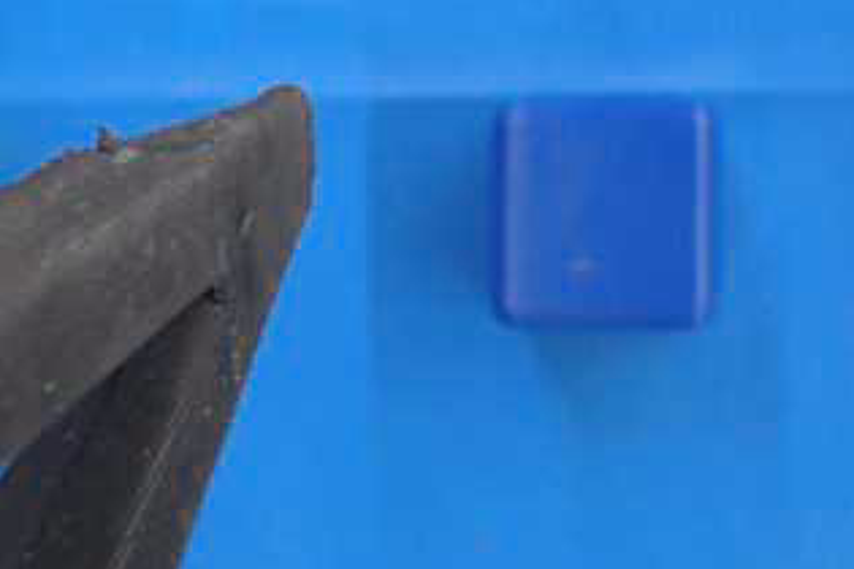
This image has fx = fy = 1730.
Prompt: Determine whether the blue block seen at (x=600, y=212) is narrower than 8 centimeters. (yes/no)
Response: yes

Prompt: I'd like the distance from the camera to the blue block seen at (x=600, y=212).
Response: 30.9 centimeters

